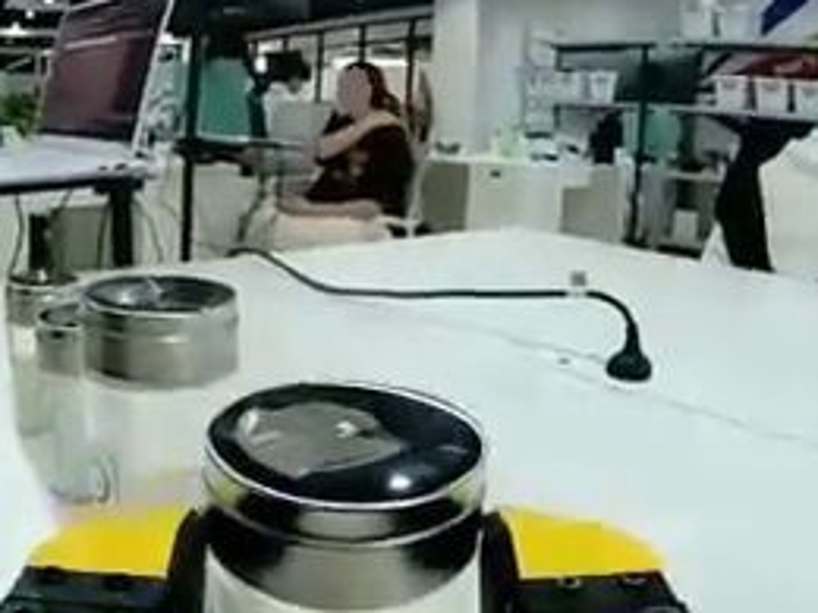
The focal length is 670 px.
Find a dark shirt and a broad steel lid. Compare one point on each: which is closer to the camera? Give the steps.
Dark shirt: at (372, 171), depth ≈ 249.6 cm
Broad steel lid: at (155, 328), depth ≈ 19.5 cm
Compare the depths: 19.5 < 249.6
Closer to the camera: broad steel lid
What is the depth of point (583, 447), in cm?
36.4
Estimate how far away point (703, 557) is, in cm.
24.4
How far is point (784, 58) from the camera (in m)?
4.17
